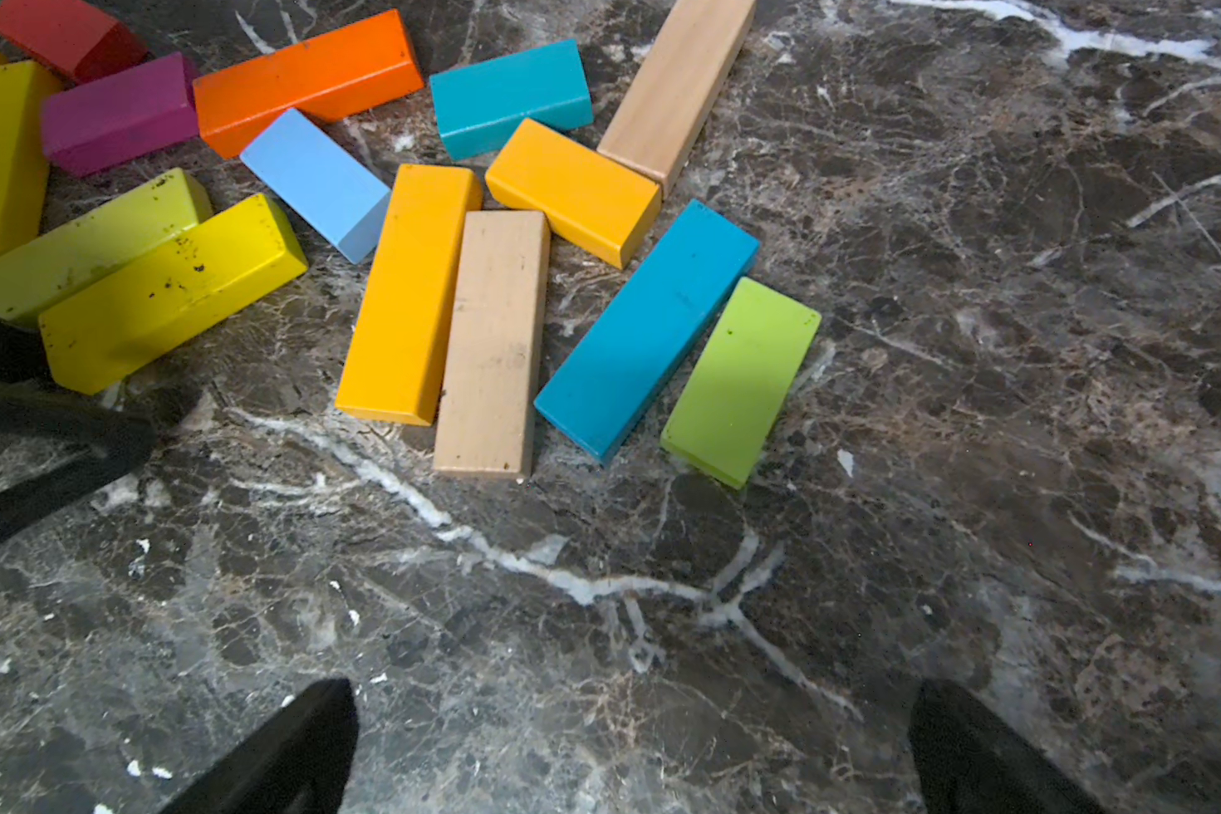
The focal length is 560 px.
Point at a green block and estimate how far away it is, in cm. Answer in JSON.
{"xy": [740, 380], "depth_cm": 18.2}
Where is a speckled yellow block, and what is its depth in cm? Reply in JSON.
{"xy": [175, 288], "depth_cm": 20.5}
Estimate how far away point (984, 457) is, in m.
0.185
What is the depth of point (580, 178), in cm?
20.6
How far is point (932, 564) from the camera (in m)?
0.177
